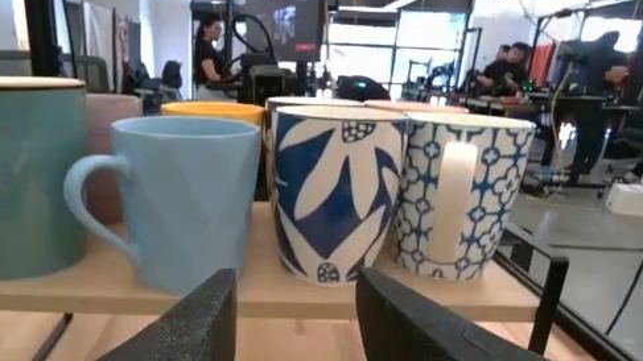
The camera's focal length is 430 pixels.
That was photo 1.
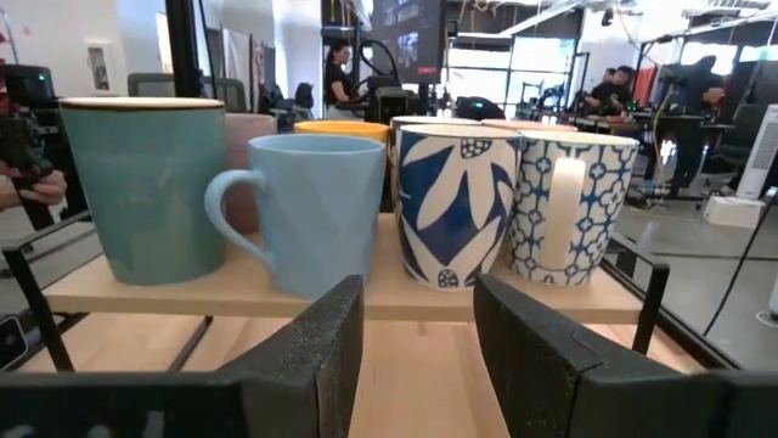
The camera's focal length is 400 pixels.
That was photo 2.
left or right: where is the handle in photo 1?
Right.
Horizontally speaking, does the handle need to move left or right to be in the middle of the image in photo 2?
Left.
